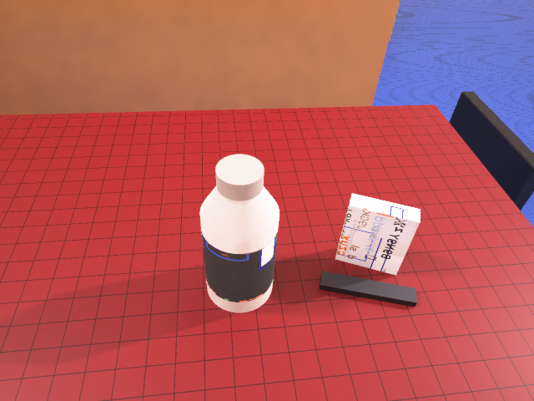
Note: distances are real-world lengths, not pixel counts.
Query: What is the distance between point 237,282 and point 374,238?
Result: 117 mm
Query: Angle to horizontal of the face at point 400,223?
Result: 90 degrees
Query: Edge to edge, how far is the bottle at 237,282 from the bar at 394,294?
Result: 39 mm
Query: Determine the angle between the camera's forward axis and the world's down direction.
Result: 46 degrees
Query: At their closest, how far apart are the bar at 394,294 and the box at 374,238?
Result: 14 mm
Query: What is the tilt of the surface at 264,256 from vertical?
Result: 0 degrees
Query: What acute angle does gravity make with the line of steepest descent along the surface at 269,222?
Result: 30 degrees
